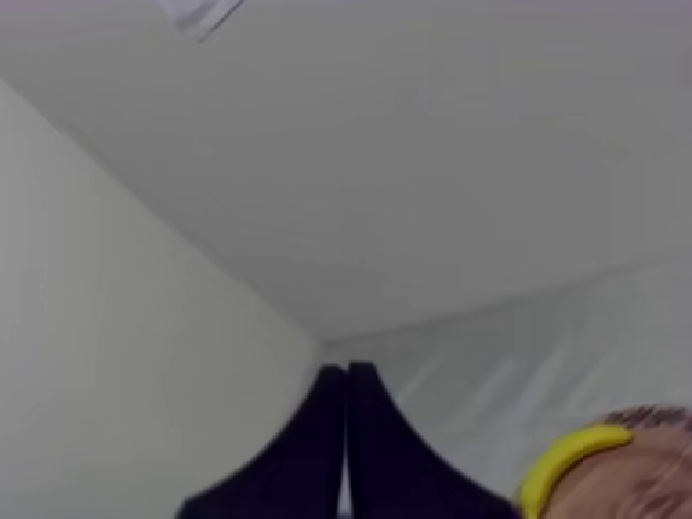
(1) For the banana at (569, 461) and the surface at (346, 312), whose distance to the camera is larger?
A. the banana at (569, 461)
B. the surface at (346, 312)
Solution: B
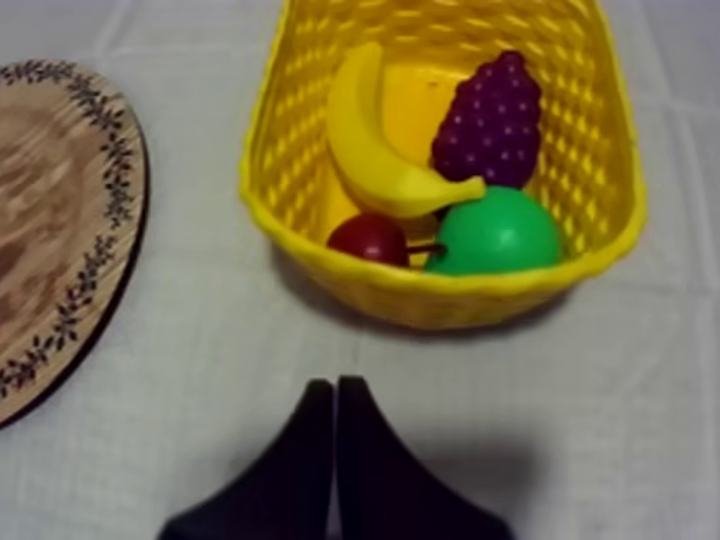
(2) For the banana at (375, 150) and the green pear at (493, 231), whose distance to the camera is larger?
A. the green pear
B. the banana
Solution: B
